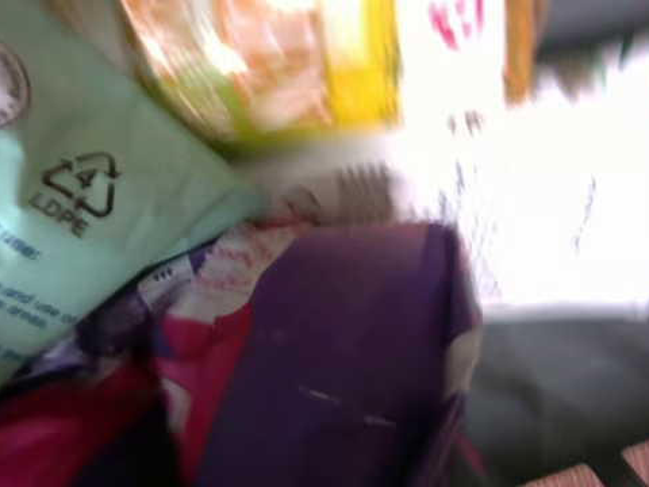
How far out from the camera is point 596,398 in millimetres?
146

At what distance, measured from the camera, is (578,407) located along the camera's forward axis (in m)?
0.147

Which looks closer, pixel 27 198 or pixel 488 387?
pixel 27 198

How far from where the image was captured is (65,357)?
84 mm

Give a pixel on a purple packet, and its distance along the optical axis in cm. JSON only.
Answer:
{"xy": [338, 352], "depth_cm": 6.4}

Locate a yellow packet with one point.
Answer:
(258, 56)

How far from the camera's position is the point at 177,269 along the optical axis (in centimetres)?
8.5

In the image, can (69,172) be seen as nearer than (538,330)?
Yes

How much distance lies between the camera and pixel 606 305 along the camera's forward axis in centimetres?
13.5

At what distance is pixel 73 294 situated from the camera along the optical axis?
7.8 centimetres

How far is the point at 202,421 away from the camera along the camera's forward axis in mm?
62

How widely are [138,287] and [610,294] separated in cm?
13.1

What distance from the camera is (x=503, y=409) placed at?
14.7 cm

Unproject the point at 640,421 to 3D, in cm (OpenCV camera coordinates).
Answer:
(10.1, 5.7, 14.4)

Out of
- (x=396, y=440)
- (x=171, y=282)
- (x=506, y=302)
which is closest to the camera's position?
(x=396, y=440)

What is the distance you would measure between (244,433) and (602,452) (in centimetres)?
13.6

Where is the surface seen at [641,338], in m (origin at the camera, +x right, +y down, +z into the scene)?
(0.099, 0.030, 0.141)

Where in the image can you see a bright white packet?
(569, 177)

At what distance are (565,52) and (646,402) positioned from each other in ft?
0.375
